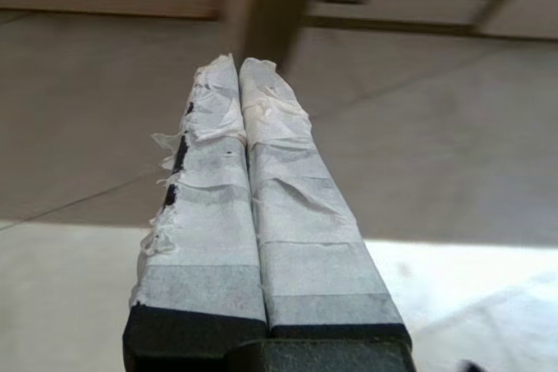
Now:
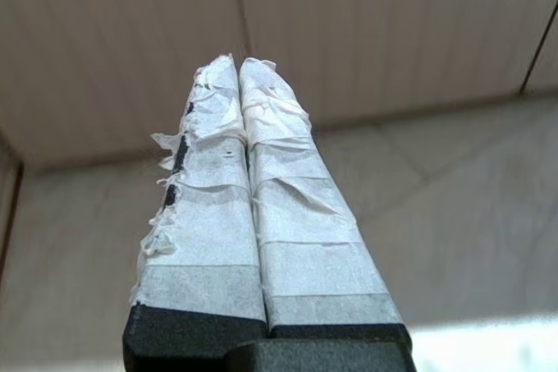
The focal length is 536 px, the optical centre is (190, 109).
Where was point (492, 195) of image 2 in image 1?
[419, 122]
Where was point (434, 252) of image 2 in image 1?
[353, 165]
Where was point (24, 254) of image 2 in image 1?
out of view
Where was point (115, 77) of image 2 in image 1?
out of view
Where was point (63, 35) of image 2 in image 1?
out of view
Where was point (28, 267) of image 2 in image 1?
out of view
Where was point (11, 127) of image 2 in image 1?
out of view
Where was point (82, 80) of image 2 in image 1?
out of view
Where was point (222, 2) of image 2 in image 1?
out of view
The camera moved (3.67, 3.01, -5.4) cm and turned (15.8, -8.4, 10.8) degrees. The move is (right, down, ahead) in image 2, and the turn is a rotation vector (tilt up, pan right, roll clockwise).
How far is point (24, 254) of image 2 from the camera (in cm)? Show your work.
Same point in image 1: out of view, so can't triangulate
Depth ≈ 90.1 cm
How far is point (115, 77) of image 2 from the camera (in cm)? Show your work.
Same point in image 1: out of view, so can't triangulate
Depth ≈ 77.8 cm
